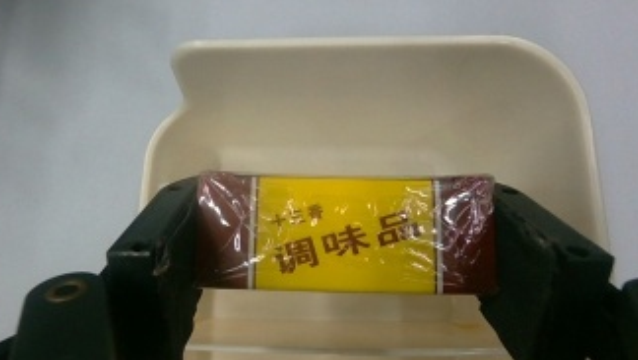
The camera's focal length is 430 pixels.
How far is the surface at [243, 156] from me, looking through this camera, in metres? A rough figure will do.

Approx. 0.21 meters

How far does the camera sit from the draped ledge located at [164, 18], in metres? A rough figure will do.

I don't see the draped ledge anywhere in the frame.

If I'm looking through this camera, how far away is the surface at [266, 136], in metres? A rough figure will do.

Approx. 0.19 meters

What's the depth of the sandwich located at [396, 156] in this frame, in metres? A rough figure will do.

I can't answer that: there isn't a sandwich in the photo.

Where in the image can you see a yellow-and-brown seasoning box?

[345, 235]

